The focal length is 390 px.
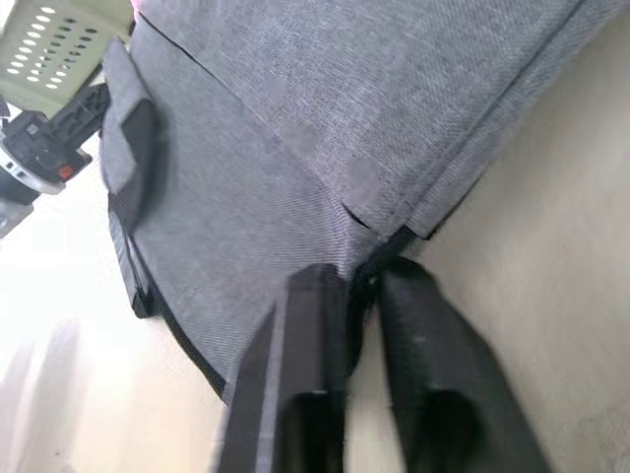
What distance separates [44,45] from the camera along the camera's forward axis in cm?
53.0

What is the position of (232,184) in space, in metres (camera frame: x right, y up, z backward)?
(-0.028, 0.017, -0.132)

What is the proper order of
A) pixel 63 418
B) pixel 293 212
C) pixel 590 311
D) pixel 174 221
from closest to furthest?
pixel 590 311, pixel 293 212, pixel 174 221, pixel 63 418

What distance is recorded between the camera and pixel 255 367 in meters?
0.066

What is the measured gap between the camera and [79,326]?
0.268m

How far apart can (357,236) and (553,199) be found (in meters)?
0.045

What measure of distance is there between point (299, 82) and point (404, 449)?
89 mm

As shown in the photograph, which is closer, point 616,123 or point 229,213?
point 616,123

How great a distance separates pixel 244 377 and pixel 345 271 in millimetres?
31

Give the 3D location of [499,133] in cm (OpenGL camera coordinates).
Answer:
(3.7, 2.0, -7.6)

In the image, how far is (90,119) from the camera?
0.272 metres

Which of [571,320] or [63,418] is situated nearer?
[571,320]

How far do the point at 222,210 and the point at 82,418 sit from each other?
0.179m

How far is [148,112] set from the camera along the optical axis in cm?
18.3

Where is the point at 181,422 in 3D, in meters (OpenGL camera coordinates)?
(-0.053, -0.075, -0.151)

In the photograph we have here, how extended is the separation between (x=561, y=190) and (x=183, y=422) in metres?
0.151

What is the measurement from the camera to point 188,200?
156 millimetres

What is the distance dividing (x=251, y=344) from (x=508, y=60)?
7.0 cm

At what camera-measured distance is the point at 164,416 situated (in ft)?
0.529

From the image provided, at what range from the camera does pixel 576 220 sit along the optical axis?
83 mm

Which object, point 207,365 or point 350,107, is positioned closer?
point 350,107

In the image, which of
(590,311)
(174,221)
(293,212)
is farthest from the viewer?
(174,221)

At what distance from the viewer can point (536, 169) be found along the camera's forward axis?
0.272 ft
